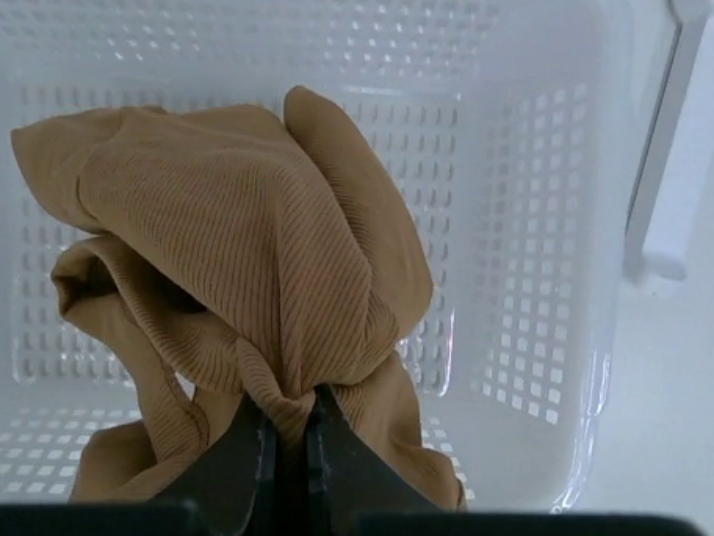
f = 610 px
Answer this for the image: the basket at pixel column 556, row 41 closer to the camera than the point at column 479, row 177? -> yes
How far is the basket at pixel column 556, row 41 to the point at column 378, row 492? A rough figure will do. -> roughly 271 mm
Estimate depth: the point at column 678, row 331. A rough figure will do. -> The camera is 404 mm from the point at column 678, row 331.
